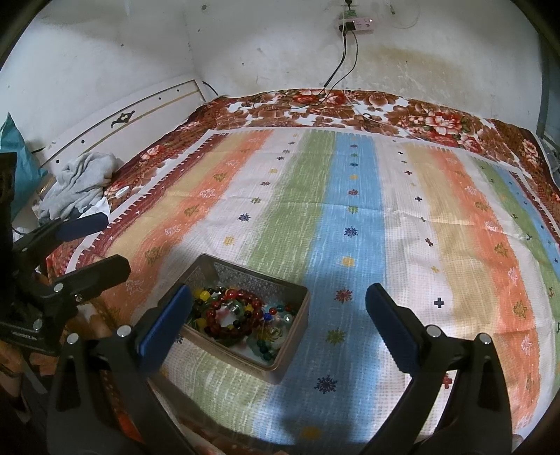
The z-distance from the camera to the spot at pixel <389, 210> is 36 cm.
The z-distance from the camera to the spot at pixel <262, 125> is 79 cm.
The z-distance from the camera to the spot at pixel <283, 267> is 31 cm.
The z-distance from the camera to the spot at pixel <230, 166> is 56 cm.
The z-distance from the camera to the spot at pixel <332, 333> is 22 cm.
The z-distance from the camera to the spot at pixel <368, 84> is 83 cm.
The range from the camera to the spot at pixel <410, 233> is 32 cm.
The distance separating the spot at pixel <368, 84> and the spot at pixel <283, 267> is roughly 102 cm.
